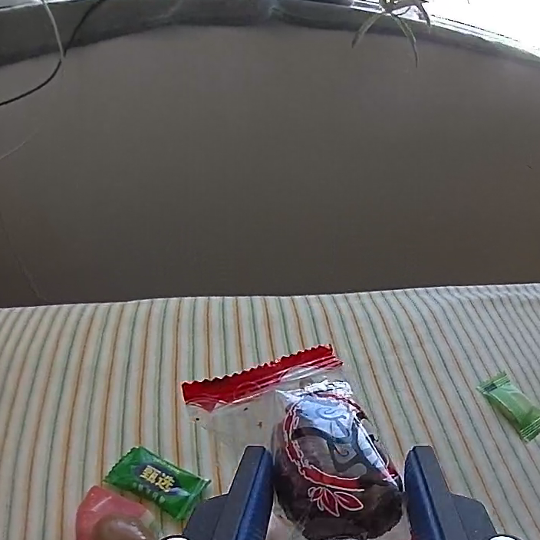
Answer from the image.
<question>Could you tell me the width of the dark snack at (337, 487)? Tell me briefly.</question>
<answer>The dark snack at (337, 487) measures 2.8 cm across.</answer>
<question>From the camera, how far is the dark snack at (337, 487)? Tell me briefly.</question>
<answer>From where the picture was taken, the dark snack at (337, 487) is about 10.4 cm away.</answer>
